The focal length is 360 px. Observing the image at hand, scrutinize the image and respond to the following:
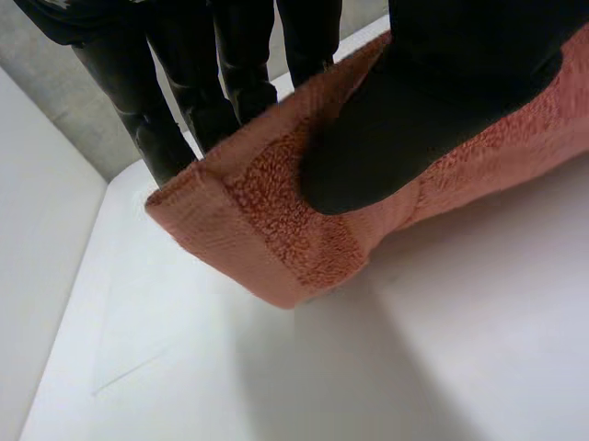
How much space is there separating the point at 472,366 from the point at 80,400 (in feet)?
0.970

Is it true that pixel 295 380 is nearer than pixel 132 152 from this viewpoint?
Yes

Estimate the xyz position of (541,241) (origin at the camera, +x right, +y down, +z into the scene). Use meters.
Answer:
(0.143, 0.010, 0.208)

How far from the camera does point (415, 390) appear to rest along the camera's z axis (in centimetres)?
18.4

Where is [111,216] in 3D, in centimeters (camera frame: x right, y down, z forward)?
(-28.4, -1.1, 55.6)

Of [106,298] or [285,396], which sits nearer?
[285,396]

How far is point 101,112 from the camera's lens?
26.24 inches

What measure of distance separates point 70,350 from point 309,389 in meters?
0.266

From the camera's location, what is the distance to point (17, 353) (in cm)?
33.1

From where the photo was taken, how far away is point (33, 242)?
430mm

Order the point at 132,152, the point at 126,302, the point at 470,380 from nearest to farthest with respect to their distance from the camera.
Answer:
the point at 470,380 → the point at 126,302 → the point at 132,152

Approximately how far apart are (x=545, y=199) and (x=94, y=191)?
25.76 inches

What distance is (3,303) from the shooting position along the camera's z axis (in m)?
0.347

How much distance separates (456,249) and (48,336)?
0.398m

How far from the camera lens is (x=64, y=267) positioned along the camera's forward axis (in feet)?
1.481

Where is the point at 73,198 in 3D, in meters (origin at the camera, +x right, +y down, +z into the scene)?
(-0.346, -0.039, 0.559)

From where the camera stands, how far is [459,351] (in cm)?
18.7

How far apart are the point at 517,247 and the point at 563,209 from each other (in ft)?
0.129

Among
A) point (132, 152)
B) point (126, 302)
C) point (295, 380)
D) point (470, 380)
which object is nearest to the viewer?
point (470, 380)

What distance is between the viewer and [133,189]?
603 millimetres

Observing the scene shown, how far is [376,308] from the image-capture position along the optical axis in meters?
0.226

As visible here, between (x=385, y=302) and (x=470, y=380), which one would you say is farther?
(x=385, y=302)

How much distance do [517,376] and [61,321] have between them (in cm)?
43.0
